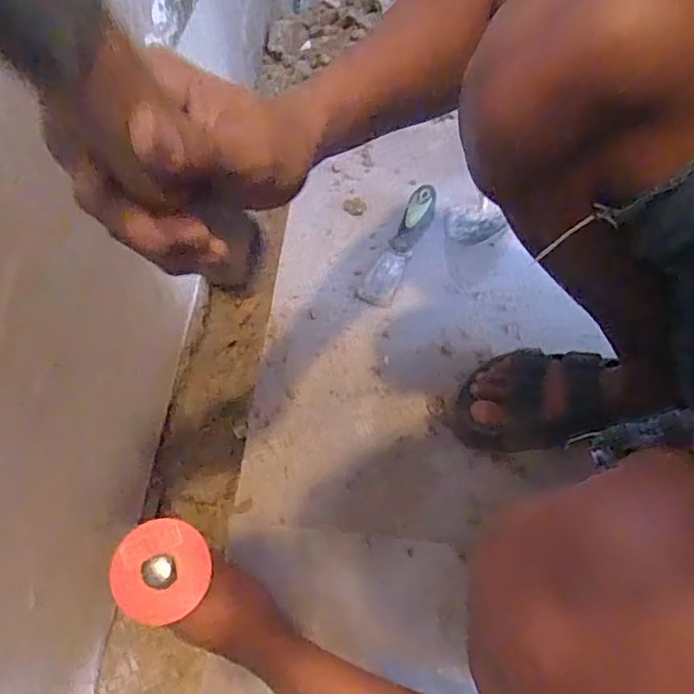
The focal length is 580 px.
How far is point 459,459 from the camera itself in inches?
25.32

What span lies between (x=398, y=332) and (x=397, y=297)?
0.049 m

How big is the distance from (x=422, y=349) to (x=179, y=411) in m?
0.310

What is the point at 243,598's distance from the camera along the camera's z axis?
47.4cm

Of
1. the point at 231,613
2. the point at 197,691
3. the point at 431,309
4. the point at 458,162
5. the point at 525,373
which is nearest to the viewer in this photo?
the point at 231,613

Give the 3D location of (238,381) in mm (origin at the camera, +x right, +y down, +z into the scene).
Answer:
(-140, 44, 748)

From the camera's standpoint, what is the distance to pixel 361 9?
1006 mm

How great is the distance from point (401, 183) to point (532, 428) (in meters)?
0.401

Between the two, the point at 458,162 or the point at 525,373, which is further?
the point at 458,162

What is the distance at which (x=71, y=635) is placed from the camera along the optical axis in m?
0.505

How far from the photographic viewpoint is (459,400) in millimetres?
647

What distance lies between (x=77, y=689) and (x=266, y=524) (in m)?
0.219

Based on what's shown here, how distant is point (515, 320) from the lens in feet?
2.346

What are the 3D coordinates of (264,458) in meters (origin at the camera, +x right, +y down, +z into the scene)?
(-0.091, 0.124, 0.647)

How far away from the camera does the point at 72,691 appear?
518mm

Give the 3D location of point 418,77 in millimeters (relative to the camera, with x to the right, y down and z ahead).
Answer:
(43, -162, 351)

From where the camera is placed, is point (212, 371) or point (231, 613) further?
point (212, 371)

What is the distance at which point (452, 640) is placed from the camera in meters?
0.552

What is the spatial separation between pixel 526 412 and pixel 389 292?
0.225 meters

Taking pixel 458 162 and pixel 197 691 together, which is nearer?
pixel 197 691

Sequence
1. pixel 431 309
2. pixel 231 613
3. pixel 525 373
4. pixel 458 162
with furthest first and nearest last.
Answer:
pixel 458 162 > pixel 431 309 > pixel 525 373 > pixel 231 613

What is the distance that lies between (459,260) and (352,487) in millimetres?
324

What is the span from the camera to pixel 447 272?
750 mm
